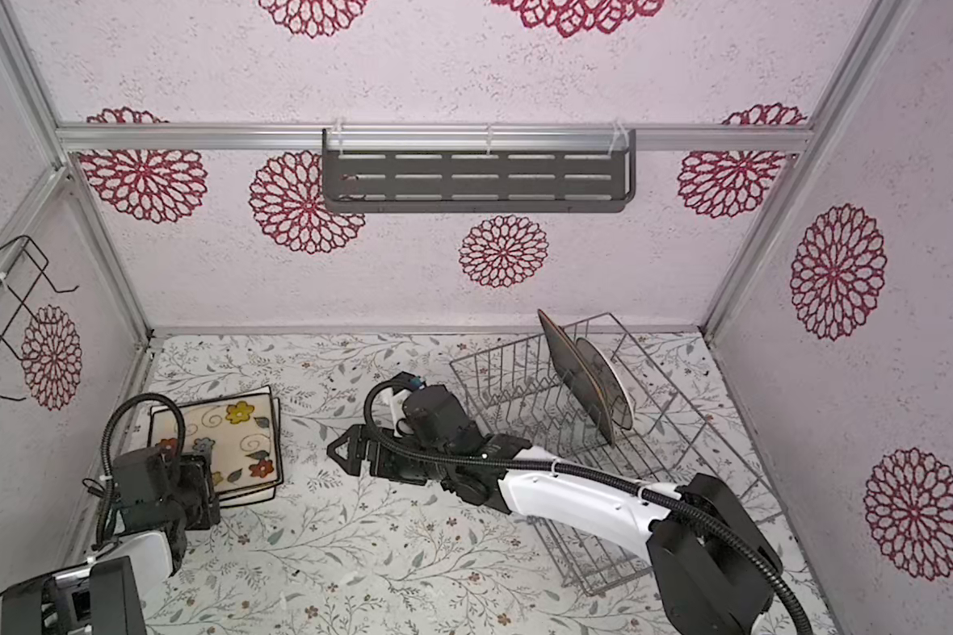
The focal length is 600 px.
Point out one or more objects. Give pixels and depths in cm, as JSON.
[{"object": "chrome wire dish rack", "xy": [589, 390], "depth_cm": 104.7}, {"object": "grey round plate", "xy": [609, 381], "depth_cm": 91.7}]
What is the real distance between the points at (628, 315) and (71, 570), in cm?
111.9
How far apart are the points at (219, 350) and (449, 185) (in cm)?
56.6
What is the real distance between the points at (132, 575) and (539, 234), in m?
0.90
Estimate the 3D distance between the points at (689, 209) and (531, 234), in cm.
28.0
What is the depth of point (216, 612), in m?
0.88
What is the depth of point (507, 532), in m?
0.96
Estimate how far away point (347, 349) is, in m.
1.21
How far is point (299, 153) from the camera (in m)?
0.99
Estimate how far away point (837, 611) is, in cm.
92.8
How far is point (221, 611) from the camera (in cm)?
87.9
